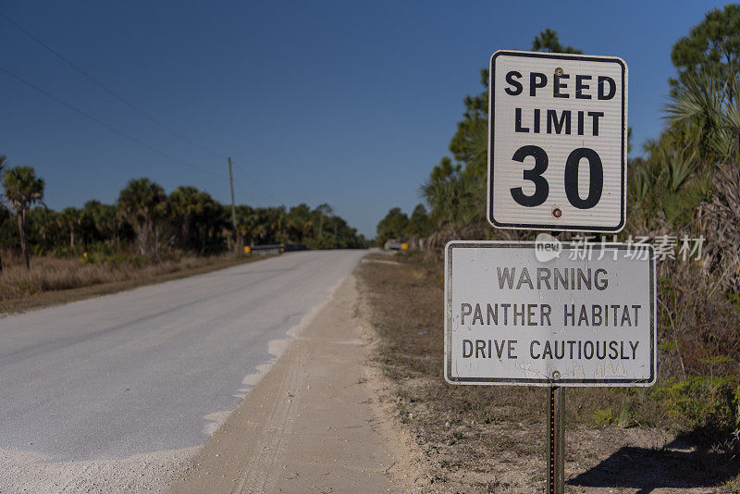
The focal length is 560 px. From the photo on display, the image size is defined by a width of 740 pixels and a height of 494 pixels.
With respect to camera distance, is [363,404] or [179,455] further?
[363,404]

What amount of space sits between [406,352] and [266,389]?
7.78ft

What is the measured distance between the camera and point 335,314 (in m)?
12.4

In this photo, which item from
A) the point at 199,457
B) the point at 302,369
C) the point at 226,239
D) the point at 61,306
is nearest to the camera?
the point at 199,457

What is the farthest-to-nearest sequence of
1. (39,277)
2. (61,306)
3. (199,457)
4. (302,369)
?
(39,277) → (61,306) → (302,369) → (199,457)

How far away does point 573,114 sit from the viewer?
2.64 meters

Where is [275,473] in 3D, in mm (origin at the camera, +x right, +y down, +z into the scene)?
(-664, 1583, 3936)

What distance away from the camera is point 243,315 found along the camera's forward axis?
39.3ft

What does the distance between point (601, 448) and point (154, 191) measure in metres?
34.8

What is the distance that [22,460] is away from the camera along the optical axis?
13.6 feet

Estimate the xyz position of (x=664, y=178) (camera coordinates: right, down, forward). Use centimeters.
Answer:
(399, -93, 761)

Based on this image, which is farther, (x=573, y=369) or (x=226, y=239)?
(x=226, y=239)

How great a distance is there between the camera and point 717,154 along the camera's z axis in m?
7.66

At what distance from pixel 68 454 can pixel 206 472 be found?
1182mm

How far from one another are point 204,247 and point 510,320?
46.2 m

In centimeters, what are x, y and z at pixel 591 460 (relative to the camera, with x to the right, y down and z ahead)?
(154, 148, 390)

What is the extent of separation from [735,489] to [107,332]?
9.23 m

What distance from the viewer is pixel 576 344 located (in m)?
2.56

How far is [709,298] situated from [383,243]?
69291mm

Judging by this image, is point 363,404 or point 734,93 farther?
point 734,93

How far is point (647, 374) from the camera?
2.58 metres

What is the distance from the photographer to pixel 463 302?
2.60 m

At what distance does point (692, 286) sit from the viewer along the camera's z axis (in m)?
6.66
